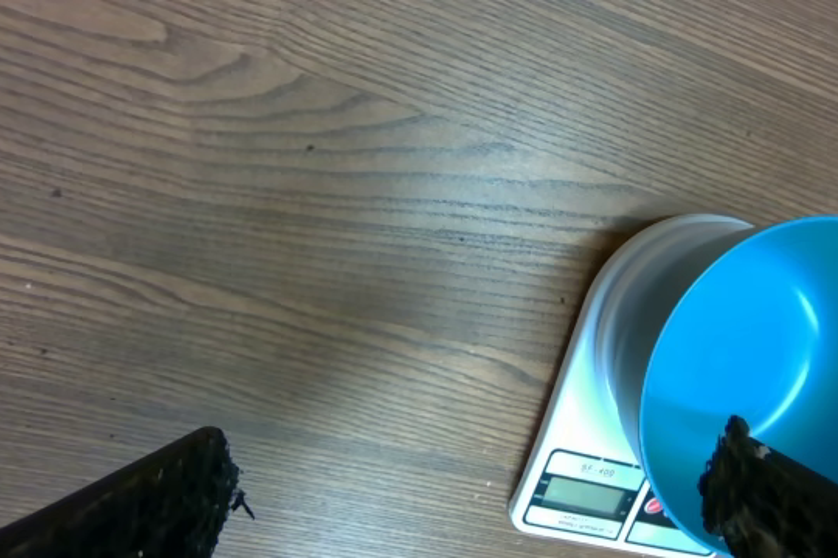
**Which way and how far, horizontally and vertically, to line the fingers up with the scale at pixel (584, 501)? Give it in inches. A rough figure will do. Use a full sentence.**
To aim the arm at the scale, jog it 3 inches to the right and 7 inches down.

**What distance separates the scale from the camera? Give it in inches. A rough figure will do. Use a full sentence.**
The scale lies at roughly 12 inches from the camera.

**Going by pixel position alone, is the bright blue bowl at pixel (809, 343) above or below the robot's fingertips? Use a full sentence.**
The bright blue bowl at pixel (809, 343) appears above the robot's fingertips in the picture.

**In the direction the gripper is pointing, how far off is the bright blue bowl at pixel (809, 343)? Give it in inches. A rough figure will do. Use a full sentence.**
Looking down the gripper's axis, the fingertips are behind the bright blue bowl by 7 inches.

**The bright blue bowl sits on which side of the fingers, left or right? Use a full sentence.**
The side of the gripper that the bright blue bowl is on is the right.

